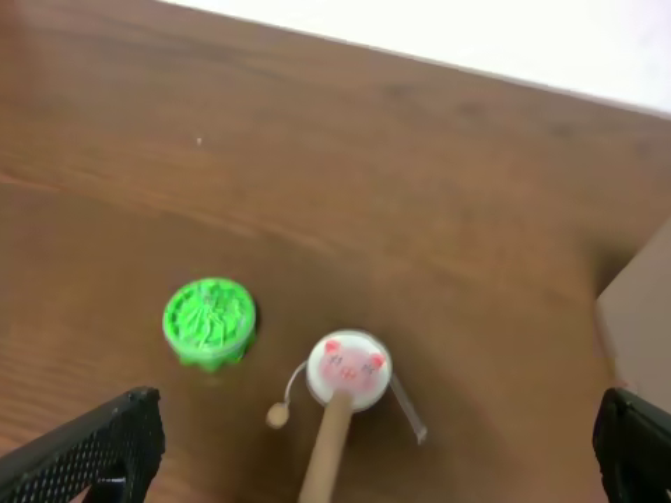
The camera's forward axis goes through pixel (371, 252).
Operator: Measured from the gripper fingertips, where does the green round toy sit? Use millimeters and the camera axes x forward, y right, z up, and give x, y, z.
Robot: (166, -94, -1)
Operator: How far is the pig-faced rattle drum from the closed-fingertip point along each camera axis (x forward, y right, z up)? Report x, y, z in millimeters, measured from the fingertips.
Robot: (174, -13, -35)
